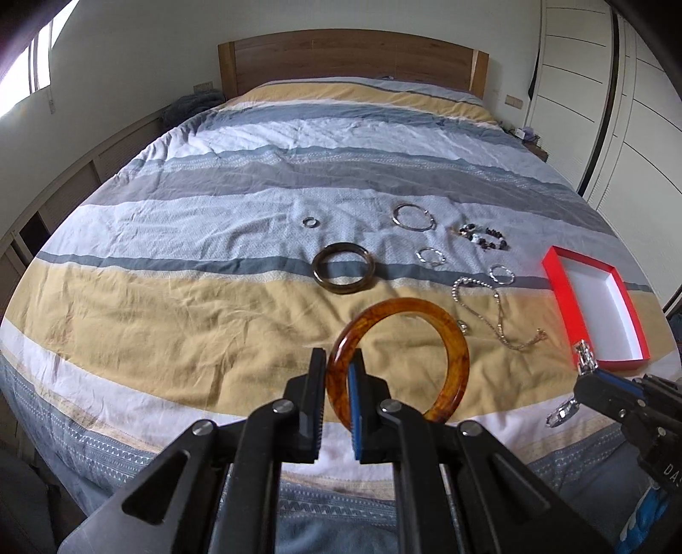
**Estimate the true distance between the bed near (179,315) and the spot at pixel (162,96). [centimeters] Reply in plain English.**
It comes to 197.9 cm.

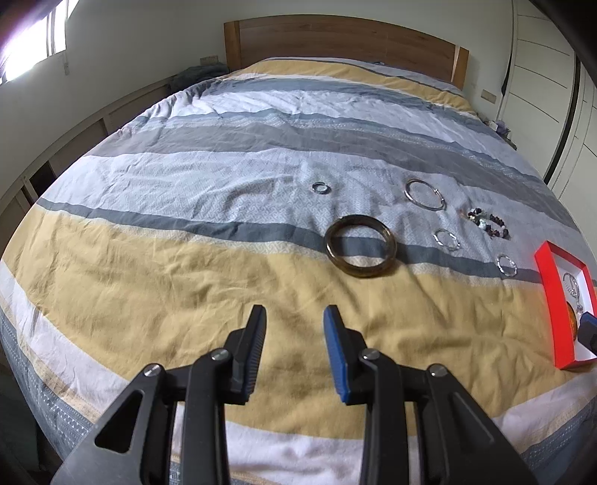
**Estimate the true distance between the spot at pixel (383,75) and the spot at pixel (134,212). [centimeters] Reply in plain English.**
It comes to 143.9 cm.

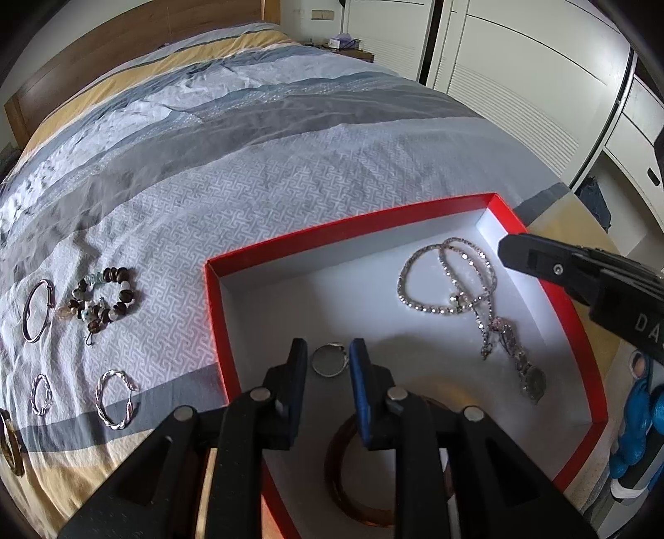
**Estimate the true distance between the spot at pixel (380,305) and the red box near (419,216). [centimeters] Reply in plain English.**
It comes to 6.1 cm.

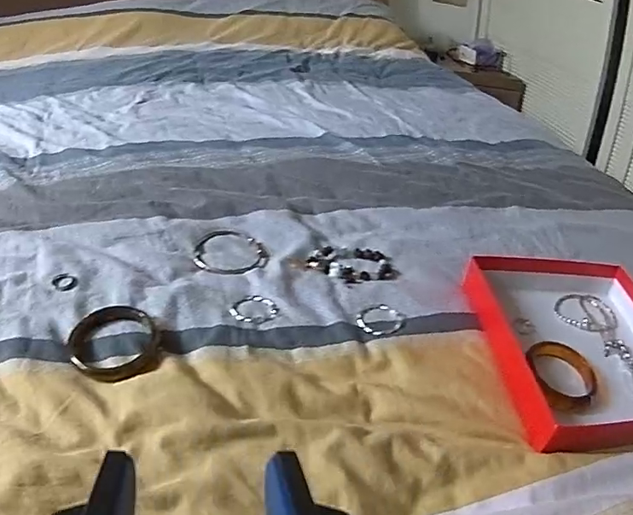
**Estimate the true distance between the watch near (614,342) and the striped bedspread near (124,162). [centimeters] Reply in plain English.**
It comes to 64.6 cm.

